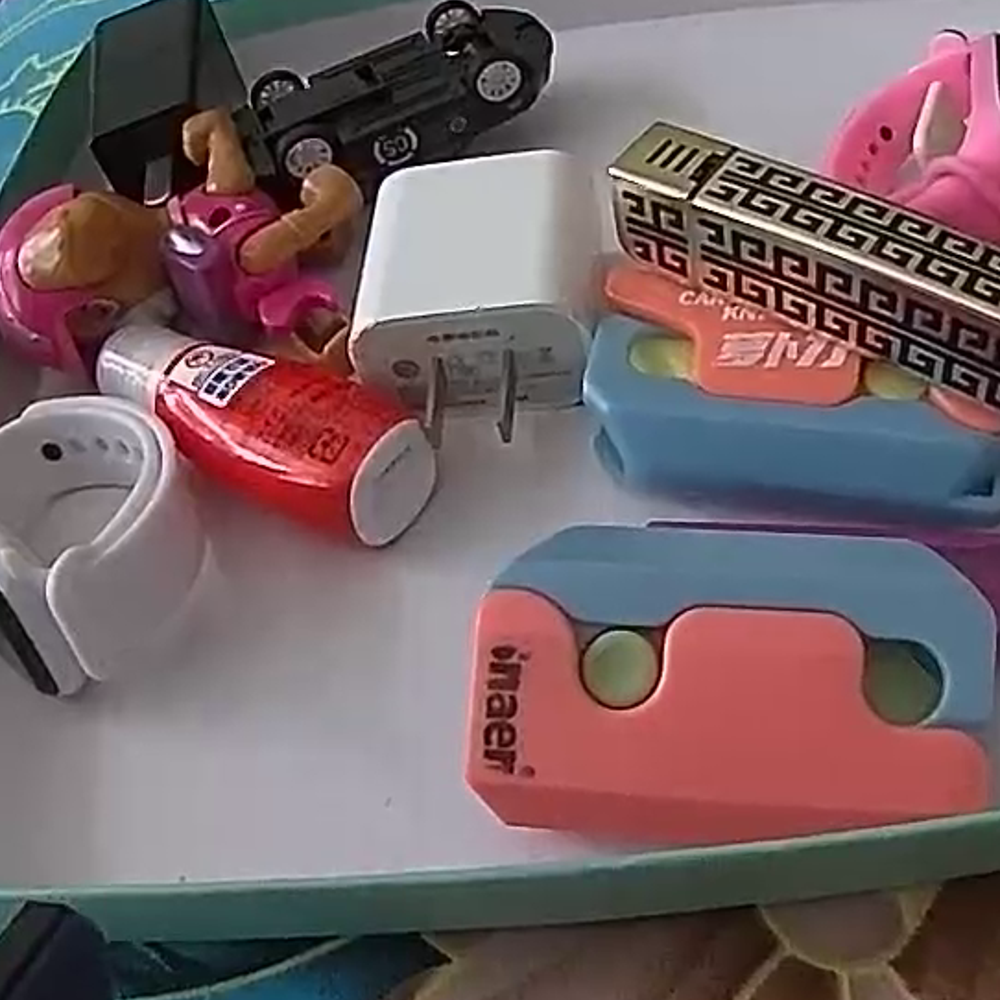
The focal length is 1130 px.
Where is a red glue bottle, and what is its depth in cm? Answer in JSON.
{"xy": [299, 441], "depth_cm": 18.1}
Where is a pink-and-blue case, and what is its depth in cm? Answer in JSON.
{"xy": [733, 690], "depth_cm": 14.5}
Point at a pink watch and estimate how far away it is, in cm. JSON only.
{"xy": [954, 128], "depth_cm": 18.1}
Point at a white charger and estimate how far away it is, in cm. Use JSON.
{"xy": [465, 303], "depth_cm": 18.2}
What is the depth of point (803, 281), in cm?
16.6
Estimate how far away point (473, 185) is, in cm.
19.7
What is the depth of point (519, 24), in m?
0.234
